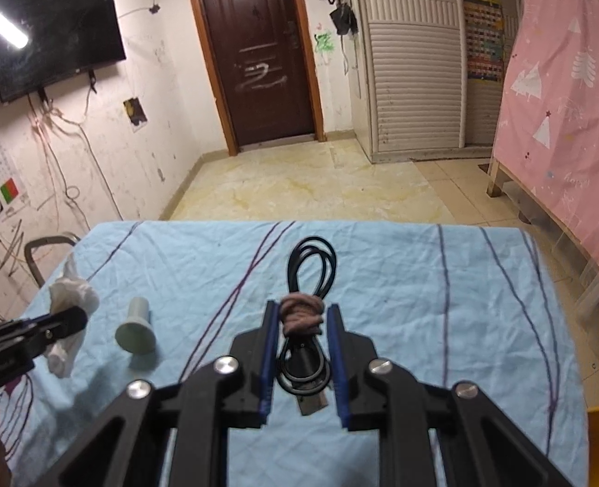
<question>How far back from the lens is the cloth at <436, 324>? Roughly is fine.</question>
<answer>Approximately 0.18 m.</answer>
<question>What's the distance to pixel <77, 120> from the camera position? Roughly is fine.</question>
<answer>Approximately 0.96 m.</answer>
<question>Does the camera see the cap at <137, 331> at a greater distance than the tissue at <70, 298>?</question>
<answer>Yep.</answer>
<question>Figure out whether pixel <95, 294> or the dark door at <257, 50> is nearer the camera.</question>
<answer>Pixel <95, 294>.</answer>
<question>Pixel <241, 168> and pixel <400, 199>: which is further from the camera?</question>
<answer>Pixel <241, 168>.</answer>
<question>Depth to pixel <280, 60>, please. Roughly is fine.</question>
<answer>Approximately 2.10 m.</answer>
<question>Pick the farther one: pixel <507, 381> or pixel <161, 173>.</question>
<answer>Pixel <161, 173>.</answer>
